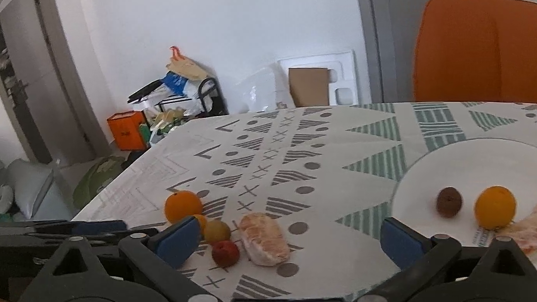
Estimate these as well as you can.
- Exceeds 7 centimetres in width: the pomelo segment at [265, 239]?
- No.
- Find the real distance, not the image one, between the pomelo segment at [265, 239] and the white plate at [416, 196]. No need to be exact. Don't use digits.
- Fourteen centimetres.
